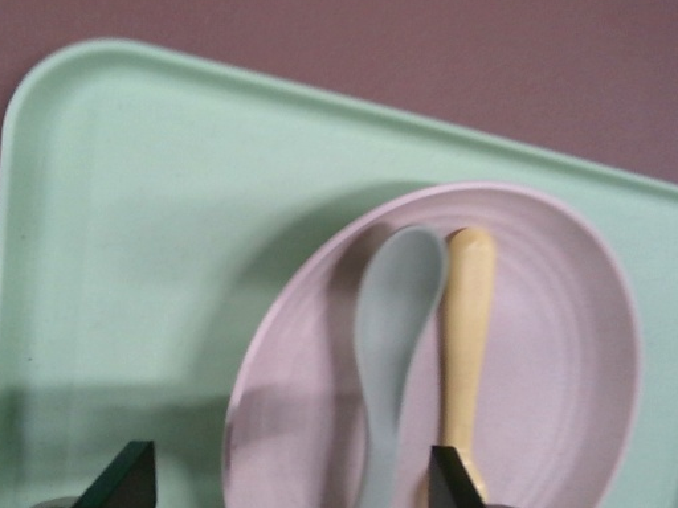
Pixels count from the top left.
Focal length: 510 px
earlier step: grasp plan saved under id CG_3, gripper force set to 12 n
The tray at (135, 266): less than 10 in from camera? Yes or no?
Yes.

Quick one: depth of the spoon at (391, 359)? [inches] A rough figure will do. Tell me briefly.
Around 8 in.

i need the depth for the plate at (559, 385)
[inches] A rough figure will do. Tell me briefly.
Maybe 9 in.

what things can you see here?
tray, plate, spoon, yellow utensil, gripper tips

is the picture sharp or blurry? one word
blurry

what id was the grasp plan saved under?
CG_3

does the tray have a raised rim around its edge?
yes, it does

